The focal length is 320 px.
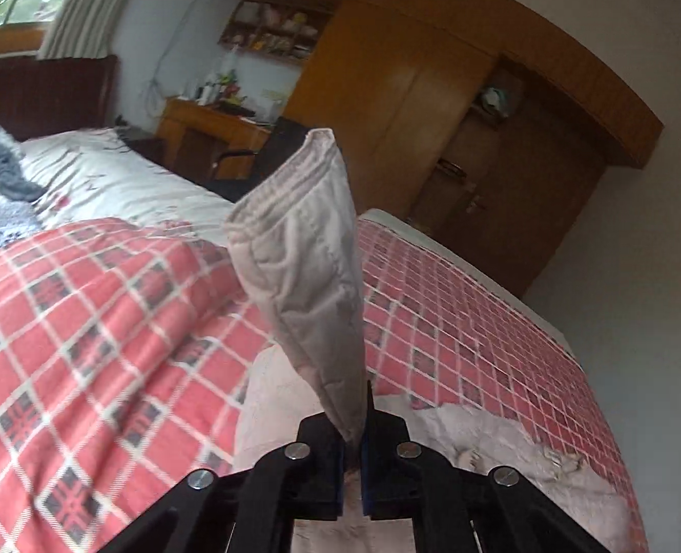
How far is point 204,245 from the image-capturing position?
0.370 meters

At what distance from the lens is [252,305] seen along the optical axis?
1.259 ft

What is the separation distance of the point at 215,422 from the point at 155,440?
0.178ft

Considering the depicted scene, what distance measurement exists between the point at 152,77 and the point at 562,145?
3.577 metres

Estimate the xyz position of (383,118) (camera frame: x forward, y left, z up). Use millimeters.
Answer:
(1902, -276, 1066)

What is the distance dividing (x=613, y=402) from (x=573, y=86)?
1.985m

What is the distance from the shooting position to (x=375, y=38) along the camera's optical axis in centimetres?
168.3

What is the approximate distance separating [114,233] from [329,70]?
2.059 m

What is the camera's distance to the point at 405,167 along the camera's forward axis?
1995mm

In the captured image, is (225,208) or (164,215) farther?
(225,208)

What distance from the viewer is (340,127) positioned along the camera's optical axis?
2.001 meters

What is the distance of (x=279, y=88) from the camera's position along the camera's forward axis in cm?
255.4

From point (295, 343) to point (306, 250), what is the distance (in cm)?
2.1

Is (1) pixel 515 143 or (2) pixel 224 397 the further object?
(1) pixel 515 143

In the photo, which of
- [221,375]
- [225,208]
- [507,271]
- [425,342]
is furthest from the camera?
[507,271]

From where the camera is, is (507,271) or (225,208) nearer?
(225,208)

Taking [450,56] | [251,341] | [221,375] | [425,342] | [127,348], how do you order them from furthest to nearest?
[450,56], [425,342], [251,341], [221,375], [127,348]

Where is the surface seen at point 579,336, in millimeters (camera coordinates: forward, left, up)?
(1565, -1536, -344)

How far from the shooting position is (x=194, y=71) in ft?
7.447

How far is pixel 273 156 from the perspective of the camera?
79.63 inches

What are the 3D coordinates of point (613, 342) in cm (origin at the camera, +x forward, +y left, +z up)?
(122.5, -151.5, -32.2)

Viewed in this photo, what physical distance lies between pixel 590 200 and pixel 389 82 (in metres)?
2.041

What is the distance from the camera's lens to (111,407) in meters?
0.181
